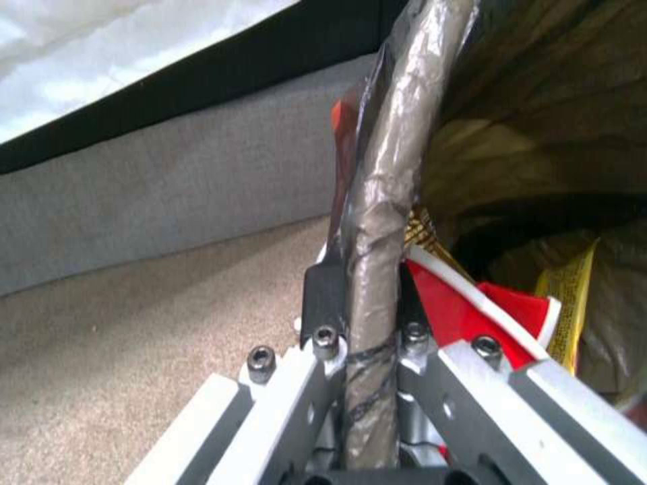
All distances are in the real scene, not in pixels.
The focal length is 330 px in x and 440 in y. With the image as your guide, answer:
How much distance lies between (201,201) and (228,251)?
79 millimetres

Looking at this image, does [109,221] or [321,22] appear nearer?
[321,22]

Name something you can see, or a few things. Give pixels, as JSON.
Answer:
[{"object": "yellow wrapper", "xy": [573, 297]}]

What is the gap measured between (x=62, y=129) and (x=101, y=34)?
0.13 metres

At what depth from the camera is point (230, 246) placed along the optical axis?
1.796 feet

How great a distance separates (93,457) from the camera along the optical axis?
378 mm

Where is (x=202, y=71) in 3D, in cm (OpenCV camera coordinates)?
(-14.4, -15.4, 38.9)

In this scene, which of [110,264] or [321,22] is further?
[110,264]

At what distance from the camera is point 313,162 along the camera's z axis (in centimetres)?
51.2

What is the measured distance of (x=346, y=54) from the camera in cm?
45.8

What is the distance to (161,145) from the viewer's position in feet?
1.42

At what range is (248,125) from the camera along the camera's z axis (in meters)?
0.45

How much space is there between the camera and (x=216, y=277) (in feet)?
1.69

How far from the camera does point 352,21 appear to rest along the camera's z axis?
43.6cm

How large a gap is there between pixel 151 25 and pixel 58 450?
1.239 ft

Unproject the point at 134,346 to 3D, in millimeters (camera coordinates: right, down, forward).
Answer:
(-263, 108, 453)

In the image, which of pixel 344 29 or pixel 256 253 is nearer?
pixel 344 29

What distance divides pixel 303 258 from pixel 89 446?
33.0 cm
